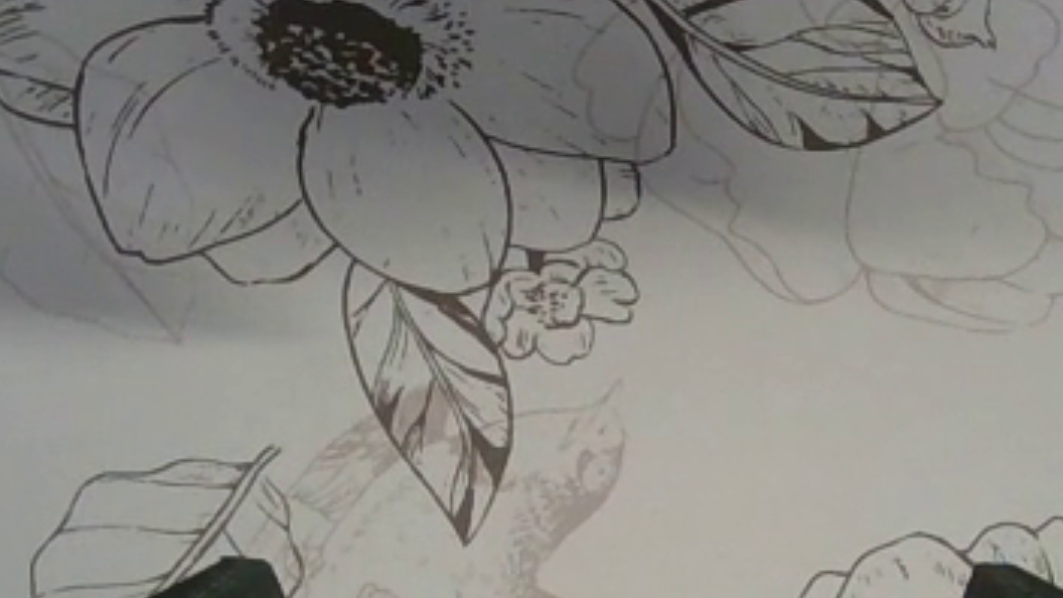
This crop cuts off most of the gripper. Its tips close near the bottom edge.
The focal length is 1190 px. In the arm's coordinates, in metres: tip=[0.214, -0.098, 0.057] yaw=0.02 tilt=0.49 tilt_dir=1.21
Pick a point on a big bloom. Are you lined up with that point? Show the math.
Big bloom: pixel (288, 83)
Spot straight below the gripper: (528, 418)
Offset right in the image ≈ -0.033 m
Offset up in the image ≈ 0.056 m
Image right, in the arm's axes = (cos(yaw), sin(yaw)) = (cos(0.02), sin(0.02)) = (1.000, 0.020)
Image up, in the arm's axes = (-sin(yaw), cos(yaw)) = (-0.020, 1.000)
Move = offset right * image right + offset up * image up = -0.033 * (1.000, 0.020) + 0.056 * (-0.020, 1.000) = (-0.034, 0.055) m
New position = tip + move = (0.214, -0.098) + (-0.034, 0.055) = (0.180, -0.043) m
Distance to move = sqrt((-0.034)^2 + 0.055^2) = 0.065 m
Lined up (within 0.02 m)? 0.065 >= 0.02, so no
